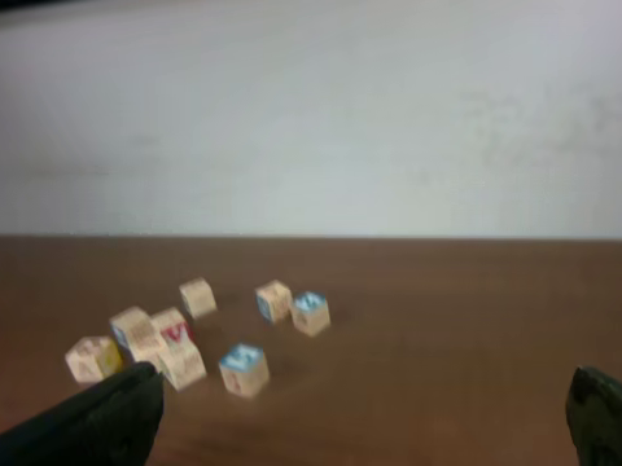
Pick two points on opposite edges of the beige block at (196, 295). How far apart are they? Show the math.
Physical size ≈ 4.3 cm
Endpoints: (191, 281), (204, 313)
Size in the image = √((204 - 191)² + (313 - 281)²) = 35 px
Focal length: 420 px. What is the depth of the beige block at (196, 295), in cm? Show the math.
Depth = focal length · physical size / size in the image = 420 · 4.3 / 35 = 51.6 cm
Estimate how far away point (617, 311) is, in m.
0.443
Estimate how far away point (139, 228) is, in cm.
78.2
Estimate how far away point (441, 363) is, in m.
0.396
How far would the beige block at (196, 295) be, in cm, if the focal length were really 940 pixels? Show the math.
Depth = focal length · physical size / size in the image = 940 · 4.3 / 35 = 115.5 cm
